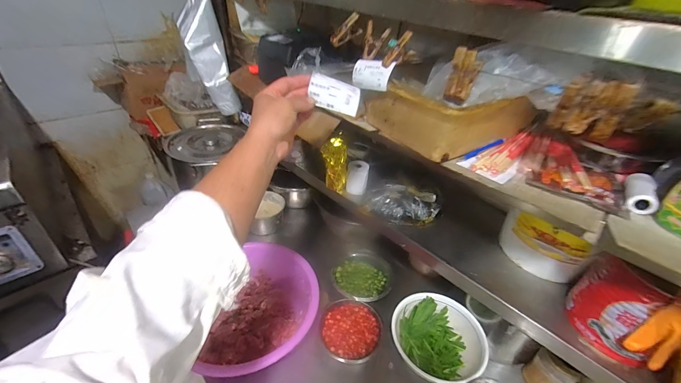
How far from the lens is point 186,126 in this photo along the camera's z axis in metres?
1.120

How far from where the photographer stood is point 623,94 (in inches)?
13.21

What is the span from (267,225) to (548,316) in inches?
31.92

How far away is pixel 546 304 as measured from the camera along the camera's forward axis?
64.2cm

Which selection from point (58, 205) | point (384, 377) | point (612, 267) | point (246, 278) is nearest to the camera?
point (246, 278)

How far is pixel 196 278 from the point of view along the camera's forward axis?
273 mm

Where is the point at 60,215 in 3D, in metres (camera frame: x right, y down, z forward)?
(-0.919, 0.078, 0.982)

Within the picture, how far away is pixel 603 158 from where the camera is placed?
537mm

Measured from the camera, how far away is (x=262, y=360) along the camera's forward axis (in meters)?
0.603

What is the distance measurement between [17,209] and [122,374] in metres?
0.807

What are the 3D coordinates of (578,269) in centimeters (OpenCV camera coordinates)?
(47.6, 15.6, 59.8)

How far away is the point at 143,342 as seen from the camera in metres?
0.214

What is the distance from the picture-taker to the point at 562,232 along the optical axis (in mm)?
591

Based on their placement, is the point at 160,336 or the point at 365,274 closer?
the point at 160,336

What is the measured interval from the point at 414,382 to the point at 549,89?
0.639 meters

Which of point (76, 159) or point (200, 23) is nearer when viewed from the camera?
point (200, 23)

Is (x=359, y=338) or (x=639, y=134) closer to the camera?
(x=639, y=134)

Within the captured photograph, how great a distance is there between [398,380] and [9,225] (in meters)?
0.995

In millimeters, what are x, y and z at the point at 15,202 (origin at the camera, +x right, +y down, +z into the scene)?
(-752, 24, 693)

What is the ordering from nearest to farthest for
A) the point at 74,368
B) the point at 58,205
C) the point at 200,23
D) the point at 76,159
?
the point at 74,368
the point at 200,23
the point at 58,205
the point at 76,159

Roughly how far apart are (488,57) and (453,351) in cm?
64.5

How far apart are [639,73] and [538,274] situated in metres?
0.421

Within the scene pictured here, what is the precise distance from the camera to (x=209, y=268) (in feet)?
0.922
